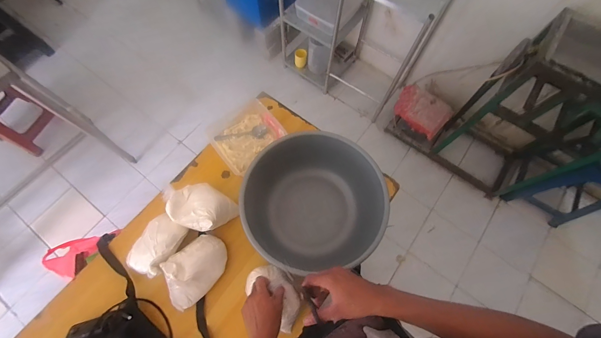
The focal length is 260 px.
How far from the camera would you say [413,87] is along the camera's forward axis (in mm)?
1492

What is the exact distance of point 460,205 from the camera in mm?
1616

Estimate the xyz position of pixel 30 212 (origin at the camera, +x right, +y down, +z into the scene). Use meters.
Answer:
(-1.577, 0.252, 1.536)

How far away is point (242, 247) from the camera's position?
0.788m

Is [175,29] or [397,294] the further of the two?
[175,29]

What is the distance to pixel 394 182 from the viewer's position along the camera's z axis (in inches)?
33.51

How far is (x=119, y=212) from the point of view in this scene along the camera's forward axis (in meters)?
1.526

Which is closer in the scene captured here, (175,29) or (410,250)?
(410,250)

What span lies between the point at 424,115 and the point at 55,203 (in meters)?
2.210

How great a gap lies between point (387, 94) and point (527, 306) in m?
1.415

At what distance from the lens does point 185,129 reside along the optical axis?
1.737 m

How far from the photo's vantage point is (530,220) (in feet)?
5.175

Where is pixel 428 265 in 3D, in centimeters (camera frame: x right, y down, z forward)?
(72.5, 54.9, 149.2)

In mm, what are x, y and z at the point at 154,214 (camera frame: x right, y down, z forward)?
(-476, 148, 857)

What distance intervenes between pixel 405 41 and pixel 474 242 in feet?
4.155

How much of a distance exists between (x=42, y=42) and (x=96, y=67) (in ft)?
1.373

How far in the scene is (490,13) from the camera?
1.179m

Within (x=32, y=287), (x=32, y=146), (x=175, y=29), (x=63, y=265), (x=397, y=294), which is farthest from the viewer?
(x=175, y=29)

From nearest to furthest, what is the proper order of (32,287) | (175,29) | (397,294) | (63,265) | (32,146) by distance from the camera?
1. (397,294)
2. (63,265)
3. (32,287)
4. (32,146)
5. (175,29)

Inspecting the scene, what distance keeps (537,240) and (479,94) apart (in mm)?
958

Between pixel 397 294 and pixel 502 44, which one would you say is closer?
pixel 397 294

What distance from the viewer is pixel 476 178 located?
5.353ft

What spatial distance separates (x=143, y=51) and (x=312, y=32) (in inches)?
52.41
